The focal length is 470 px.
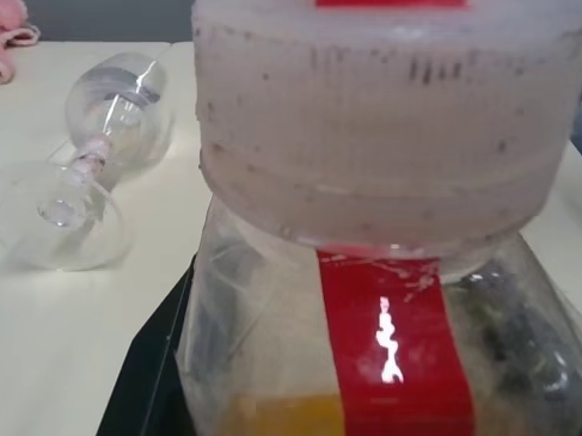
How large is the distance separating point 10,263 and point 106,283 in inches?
2.57

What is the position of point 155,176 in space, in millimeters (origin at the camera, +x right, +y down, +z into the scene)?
(-102, -31, 354)

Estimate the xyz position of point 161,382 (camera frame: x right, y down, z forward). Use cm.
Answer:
(-1.7, 2.2, 6.3)

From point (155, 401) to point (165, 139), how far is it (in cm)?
34.3

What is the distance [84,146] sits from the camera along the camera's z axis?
30.5cm

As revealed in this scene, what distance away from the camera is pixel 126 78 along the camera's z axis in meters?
0.33

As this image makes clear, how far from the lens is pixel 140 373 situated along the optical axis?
65 millimetres

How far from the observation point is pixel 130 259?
278 mm

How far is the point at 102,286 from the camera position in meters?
0.26

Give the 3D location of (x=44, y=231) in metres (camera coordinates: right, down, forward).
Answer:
(-0.136, 0.007, 0.259)

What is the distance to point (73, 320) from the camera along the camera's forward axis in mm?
242

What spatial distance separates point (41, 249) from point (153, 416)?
0.24 m

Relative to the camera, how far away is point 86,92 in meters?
0.33

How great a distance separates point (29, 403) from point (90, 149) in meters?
0.15

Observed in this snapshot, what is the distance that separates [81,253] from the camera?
0.879ft

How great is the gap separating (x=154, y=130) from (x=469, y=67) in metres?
0.33

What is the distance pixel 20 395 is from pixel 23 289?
71mm

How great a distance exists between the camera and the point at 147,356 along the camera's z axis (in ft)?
0.22
